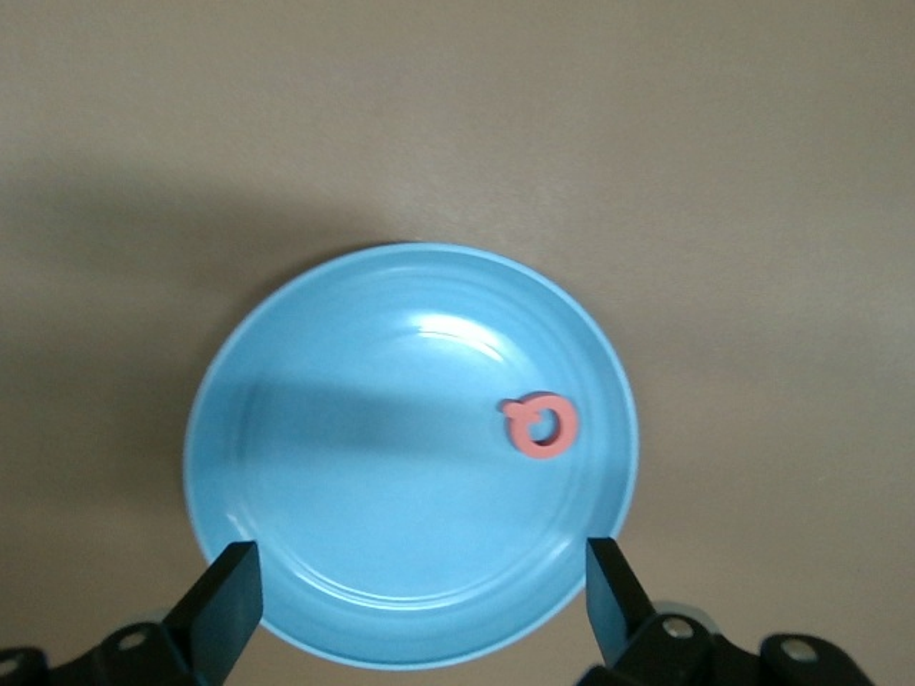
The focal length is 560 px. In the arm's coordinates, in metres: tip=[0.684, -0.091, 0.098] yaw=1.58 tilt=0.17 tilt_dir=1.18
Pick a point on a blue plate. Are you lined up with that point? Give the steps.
Blue plate: at (353, 443)
Where the gripper would land: (402, 439)
Offset right in the picture ≈ -0.022 m
Offset up in the picture ≈ -0.001 m
Picture right, in the arm's axes = (cos(yaw), sin(yaw)) = (cos(1.58), sin(1.58)) = (-0.009, 1.000)
Picture up, in the arm's axes = (-sin(yaw), cos(yaw)) = (-1.000, -0.009)
Move = offset right * picture right + offset up * picture up = -0.022 * (-0.009, 1.000) + (-0.001) * (-1.000, -0.009) = (0.001, -0.022) m
New position = tip + move = (0.684, -0.091) + (0.001, -0.022) = (0.685, -0.113) m
Distance to move = sqrt(0.001^2 + (-0.022)^2) = 0.022 m
Lined up (within 0.02 m)? 0.022 >= 0.02, so no
